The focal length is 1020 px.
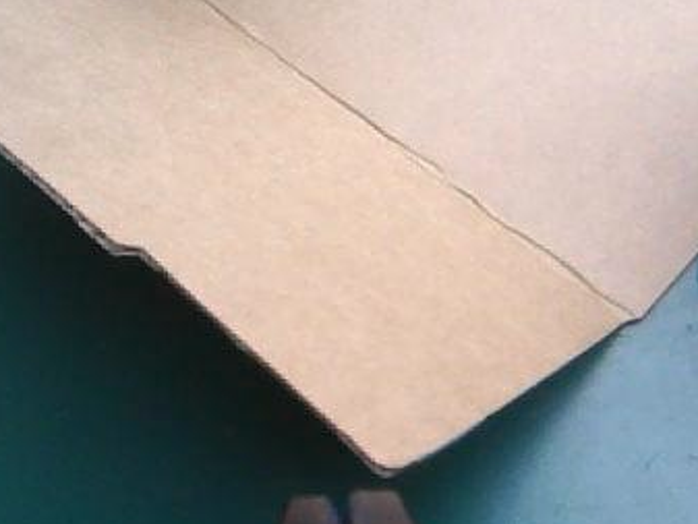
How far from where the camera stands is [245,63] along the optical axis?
0.893 feet

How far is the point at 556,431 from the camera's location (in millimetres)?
232

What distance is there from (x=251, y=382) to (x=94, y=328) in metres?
0.044

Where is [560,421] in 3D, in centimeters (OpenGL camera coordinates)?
(4.8, -3.6, -23.2)

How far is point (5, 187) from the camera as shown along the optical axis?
0.279 m

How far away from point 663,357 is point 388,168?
79 mm

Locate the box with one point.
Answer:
[359, 166]

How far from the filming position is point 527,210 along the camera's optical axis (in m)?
0.254

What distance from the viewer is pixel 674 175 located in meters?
0.252

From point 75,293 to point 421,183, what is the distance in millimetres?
93

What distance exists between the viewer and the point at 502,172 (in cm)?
25.9

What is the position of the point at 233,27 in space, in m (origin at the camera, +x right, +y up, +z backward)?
(-0.033, 0.065, -0.289)

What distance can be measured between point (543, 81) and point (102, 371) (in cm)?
13.5

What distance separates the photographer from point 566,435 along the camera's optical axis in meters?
0.231

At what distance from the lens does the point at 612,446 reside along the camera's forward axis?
22.9cm
